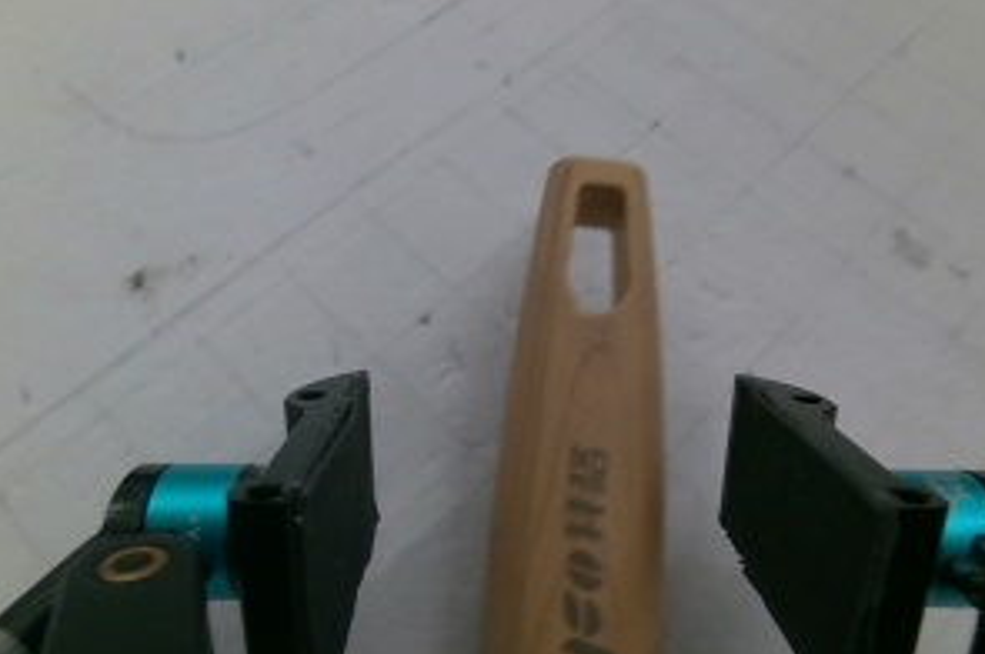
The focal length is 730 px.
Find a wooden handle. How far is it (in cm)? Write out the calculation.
Position in the image: (575, 495)
Endpoints: (498, 474), (661, 483)
Span in the image = √((661 − 498)² + (483 − 474)²) = 163 px
Physical span ≈ 2.2 cm
Depth = focal length × physical span ÷ span in the image = 730 × 2.2 ÷ 163 = 9.9 cm
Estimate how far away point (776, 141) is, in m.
0.154
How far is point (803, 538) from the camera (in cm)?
7.9
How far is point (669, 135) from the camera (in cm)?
15.4
